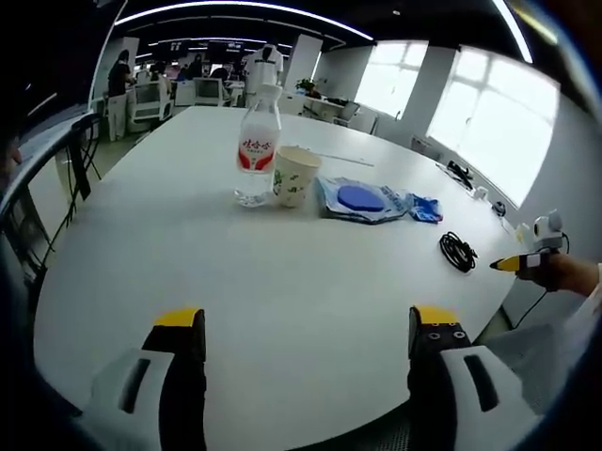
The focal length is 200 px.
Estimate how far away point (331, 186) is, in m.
0.376
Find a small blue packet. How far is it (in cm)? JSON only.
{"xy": [396, 204], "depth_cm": 40.6}
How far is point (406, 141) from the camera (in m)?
2.830
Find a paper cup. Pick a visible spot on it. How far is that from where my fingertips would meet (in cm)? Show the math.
Where the fingertips would meet: at (303, 300), depth: about 12.4 cm
Paper cup: at (295, 163), depth: about 26.0 cm
Forward = object depth - fingertip depth = 26.0 - 12.4 = 13.6 cm
Right of the fingertips: about -1.3 cm
Down from the fingertips: about -13.1 cm
Total distance = sqrt(forward^2 + right^2 + down^2) = sqrt(13.6^2 + (-1.3)^2 + (-13.1)^2) = 18.9 cm
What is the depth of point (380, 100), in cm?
338.3
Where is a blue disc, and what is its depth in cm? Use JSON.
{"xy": [356, 197], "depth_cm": 37.6}
